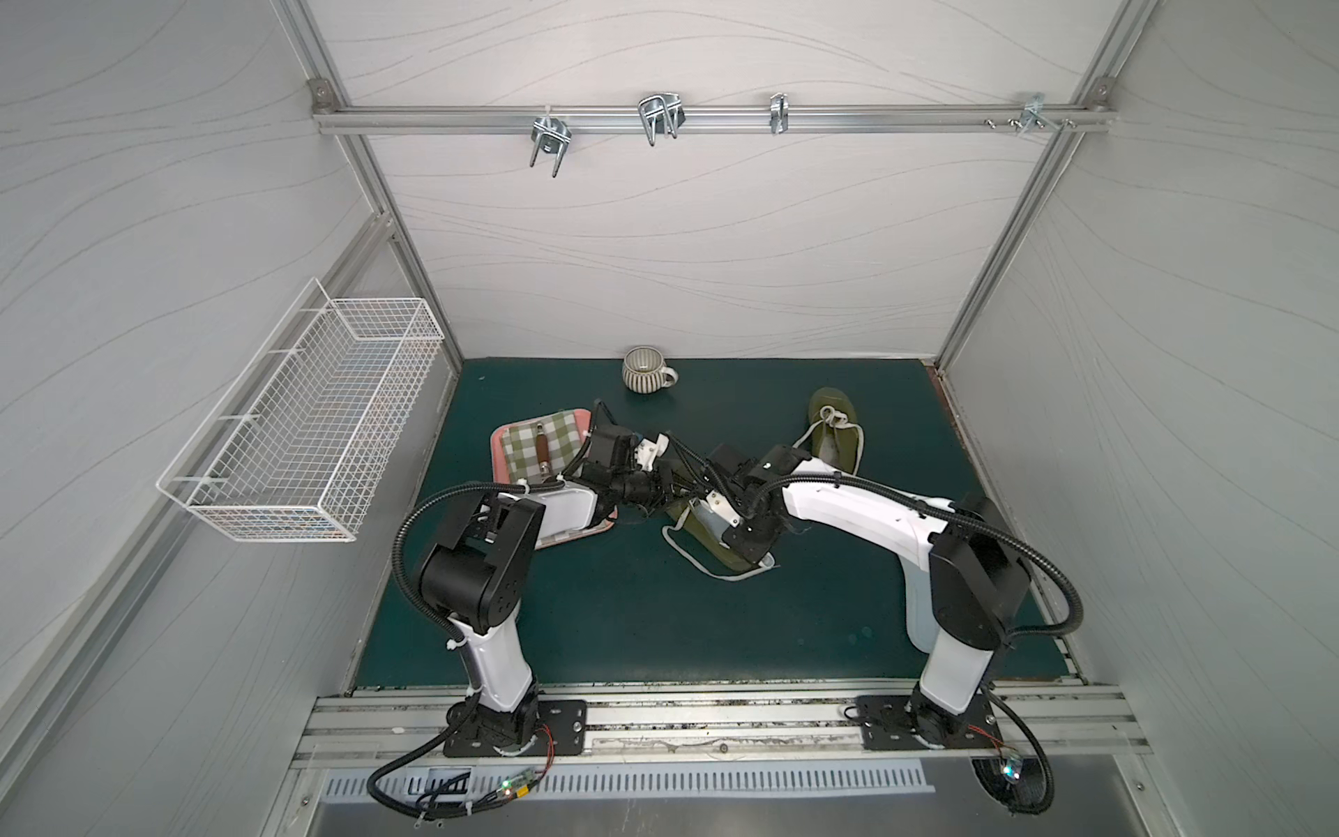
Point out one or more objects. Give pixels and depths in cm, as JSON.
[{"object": "white slotted vent strip", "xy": [916, 780], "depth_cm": 71.7}, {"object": "brown handled spatula", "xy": [541, 443], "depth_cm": 106.2}, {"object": "ribbed ceramic mug", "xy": [644, 370], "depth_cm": 113.4}, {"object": "white wire basket", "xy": [353, 372], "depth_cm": 77.5}, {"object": "aluminium base rail", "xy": [628, 725], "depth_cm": 76.5}]
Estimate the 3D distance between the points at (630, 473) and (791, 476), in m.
0.316
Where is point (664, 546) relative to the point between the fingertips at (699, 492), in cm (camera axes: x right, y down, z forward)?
-6.4, 10.4, 2.7
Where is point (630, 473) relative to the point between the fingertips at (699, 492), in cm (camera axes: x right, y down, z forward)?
-11.6, -4.2, -6.8
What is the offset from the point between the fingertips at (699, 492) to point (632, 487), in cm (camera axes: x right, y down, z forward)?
-11.2, -2.1, -8.3
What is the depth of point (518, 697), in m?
0.639
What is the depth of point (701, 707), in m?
0.778
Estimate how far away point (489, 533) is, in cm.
55.5
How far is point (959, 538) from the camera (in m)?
0.531
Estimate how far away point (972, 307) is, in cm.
112.1
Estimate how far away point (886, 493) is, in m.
0.543
